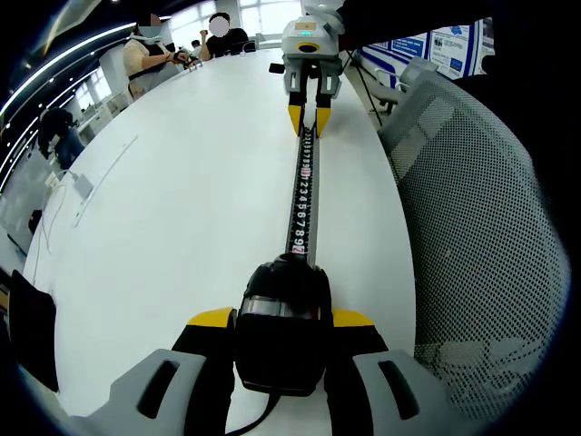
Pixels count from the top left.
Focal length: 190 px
Q1. Say whether the blade located at 303,194 is located less than 28 centimetres from the camera that shot this.
A1. yes

Q2. Which of these is closer to the viewer: the point at 402,338 or the black tape measure case located at 280,339?
A2. the black tape measure case located at 280,339

Q3. distance camera the point at 385,242
No need to be exact. Spell it out.
A3. eighteen centimetres

Q4. From this vantage point, how far off is the point at 270,74? No need to be exact. Spell it out.
A4. fifty-four centimetres

Q5. What's the z-distance of the point at 140,322 from the camera? No need to be exact. Spell it out.
A5. fourteen centimetres

